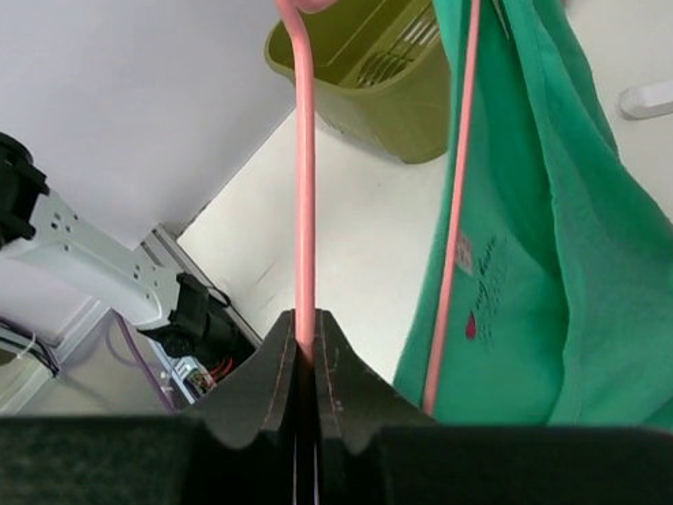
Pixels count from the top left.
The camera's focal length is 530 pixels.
Question: Depth to the surface at 665,42, please. In cm, please. Digits only.
Answer: 64.7

Question: Any idea how far the surface at 265,214 is from the surface at 223,296 (cm)? Digits only.
Answer: 14.6

Question: Work out how far the surface at 261,198 is from the camera's viewpoint. In cm, please. Digits only.
Answer: 84.6

Question: What's the camera depth reading for the surface at 223,296 (cm)? Digits only.
Answer: 76.7

Question: How far away from the viewer does the surface at 194,153 sit (cm)? Digits only.
Answer: 90.9

Question: Is the camera more than 160 centimetres away from the surface at 294,137? Write 1 for yes and 0 for no.
Answer: 0

